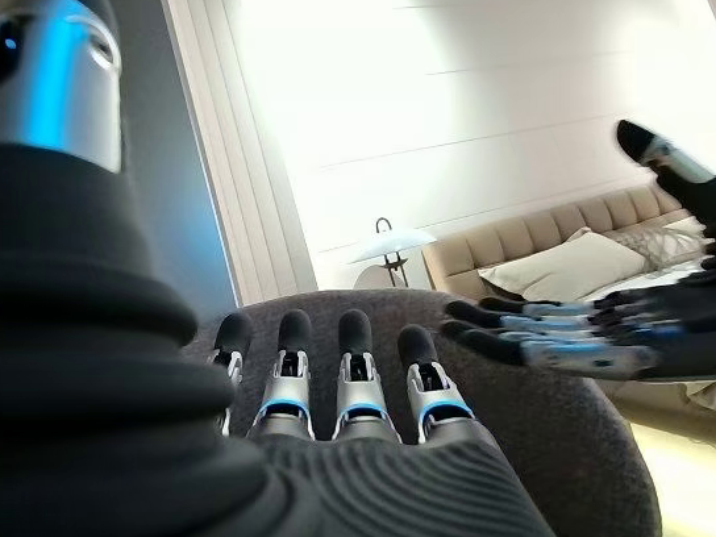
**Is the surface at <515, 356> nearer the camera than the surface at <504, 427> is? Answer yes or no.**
Yes.

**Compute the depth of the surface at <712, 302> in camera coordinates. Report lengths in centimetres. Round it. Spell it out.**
Twenty centimetres.

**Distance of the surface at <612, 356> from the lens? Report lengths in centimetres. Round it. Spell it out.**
Twenty centimetres.

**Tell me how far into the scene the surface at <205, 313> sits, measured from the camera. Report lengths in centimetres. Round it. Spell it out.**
Ninety-seven centimetres.

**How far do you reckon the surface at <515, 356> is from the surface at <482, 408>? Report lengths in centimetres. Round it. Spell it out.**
Fifty-one centimetres.

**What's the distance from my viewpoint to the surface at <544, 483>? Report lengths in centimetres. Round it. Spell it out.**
Sixty-one centimetres.

